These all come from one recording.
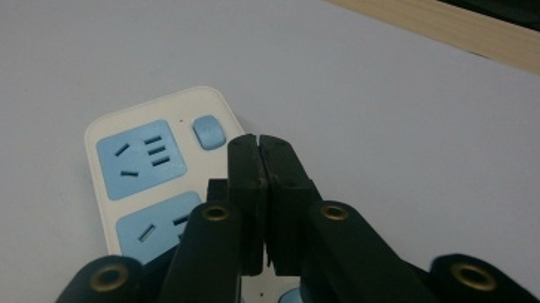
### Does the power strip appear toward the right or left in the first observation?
left

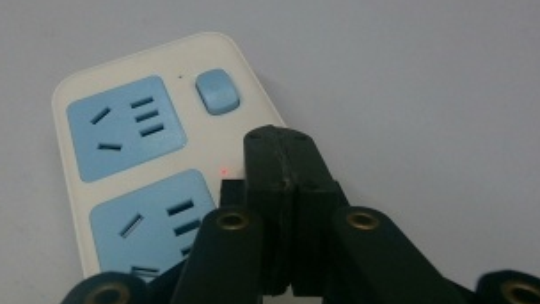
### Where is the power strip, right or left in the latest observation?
left

